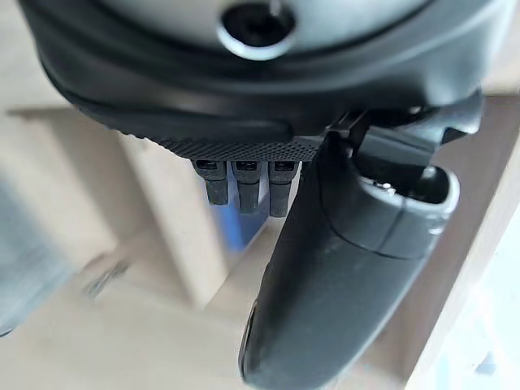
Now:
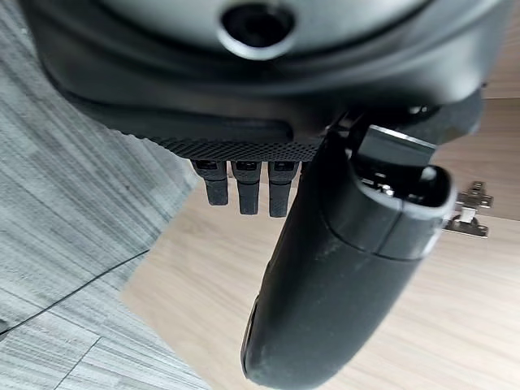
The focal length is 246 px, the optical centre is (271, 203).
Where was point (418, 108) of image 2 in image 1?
on the gripper
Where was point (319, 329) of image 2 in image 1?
on the gripper
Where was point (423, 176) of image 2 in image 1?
on the gripper
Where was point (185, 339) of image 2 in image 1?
out of view
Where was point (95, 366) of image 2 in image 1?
out of view
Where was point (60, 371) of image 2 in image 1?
out of view
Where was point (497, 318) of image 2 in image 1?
out of view
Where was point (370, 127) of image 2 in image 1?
on the gripper
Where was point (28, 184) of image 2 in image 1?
out of view
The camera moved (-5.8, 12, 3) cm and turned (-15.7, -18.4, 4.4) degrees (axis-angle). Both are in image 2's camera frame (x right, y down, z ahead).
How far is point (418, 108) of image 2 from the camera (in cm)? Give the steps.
In image 1: it moves with the camera, so can't triangulate
Depth by eye ~ 5.2 cm
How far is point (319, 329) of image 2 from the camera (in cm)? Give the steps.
In image 1: it moves with the camera, so can't triangulate
Depth by eye ~ 7.0 cm
